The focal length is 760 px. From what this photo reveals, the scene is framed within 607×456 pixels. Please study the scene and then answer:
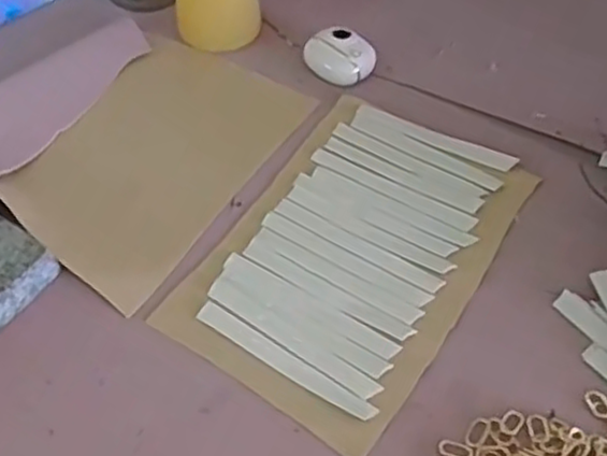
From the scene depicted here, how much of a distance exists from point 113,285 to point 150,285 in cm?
2.2

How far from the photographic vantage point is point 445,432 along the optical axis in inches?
15.61

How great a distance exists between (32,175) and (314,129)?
194 mm

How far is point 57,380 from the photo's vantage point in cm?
41.3

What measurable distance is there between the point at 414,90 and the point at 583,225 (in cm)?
16.0

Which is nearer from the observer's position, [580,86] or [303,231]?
[303,231]

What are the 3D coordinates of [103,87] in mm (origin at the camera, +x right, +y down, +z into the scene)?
(-149, -104, 560)

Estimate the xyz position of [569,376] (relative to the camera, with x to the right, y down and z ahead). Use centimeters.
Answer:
(14.7, 8.2, 41.8)

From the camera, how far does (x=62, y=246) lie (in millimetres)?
457

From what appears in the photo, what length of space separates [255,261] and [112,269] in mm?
87

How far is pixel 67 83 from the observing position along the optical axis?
554mm

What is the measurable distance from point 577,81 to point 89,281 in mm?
440

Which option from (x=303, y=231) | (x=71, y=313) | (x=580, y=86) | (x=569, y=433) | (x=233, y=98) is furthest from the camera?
(x=580, y=86)

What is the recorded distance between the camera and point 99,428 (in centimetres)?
39.4

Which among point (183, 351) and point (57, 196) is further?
point (57, 196)

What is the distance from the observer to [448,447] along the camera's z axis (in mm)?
390

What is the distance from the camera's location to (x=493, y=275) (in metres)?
0.460

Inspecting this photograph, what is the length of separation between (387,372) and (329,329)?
0.043 meters

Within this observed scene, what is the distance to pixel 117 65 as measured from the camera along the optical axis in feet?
1.883

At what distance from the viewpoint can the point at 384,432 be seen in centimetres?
39.7

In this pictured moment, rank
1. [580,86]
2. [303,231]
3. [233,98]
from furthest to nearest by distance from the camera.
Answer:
[580,86] > [233,98] > [303,231]

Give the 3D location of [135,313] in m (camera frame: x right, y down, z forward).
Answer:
(-0.098, 0.050, 0.441)

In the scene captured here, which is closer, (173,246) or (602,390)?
(602,390)
